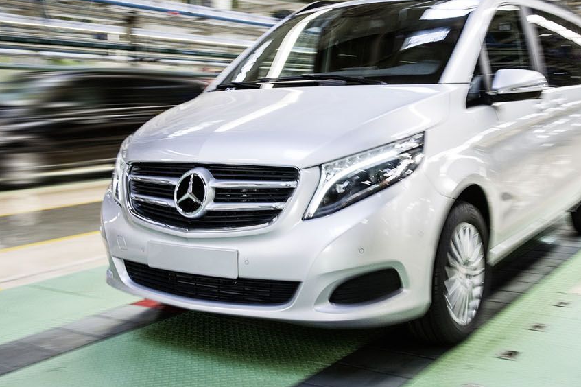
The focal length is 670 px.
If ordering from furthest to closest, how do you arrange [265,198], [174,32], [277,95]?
[174,32]
[277,95]
[265,198]

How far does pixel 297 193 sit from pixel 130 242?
2.73 ft

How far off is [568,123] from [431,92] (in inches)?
69.0

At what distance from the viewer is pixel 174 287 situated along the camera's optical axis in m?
2.83

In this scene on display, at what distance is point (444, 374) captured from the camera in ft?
9.05

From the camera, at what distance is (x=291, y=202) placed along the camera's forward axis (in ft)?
8.15

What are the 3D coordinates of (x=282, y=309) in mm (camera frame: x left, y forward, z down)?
(26, 2546, 426)

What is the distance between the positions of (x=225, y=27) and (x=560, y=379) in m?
13.8

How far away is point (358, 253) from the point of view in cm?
245

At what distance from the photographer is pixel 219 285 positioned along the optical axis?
268 cm

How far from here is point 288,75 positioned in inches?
142

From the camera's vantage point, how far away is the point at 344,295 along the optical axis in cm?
254

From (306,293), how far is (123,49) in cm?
1346

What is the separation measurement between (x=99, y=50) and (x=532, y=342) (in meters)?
14.1

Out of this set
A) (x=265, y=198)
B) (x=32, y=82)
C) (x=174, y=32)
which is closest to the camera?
(x=265, y=198)

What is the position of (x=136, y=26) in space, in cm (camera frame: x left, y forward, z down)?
(328, 1456, -358)

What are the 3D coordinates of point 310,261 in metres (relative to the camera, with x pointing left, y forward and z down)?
(-0.07, 2.45, 0.24)

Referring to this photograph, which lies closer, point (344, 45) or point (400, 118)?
point (400, 118)

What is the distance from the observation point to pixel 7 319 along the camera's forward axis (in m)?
3.74

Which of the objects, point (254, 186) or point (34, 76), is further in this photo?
point (34, 76)

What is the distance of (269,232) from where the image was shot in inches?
98.9

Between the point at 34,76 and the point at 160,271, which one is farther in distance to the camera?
the point at 34,76

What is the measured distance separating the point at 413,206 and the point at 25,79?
7.97 metres
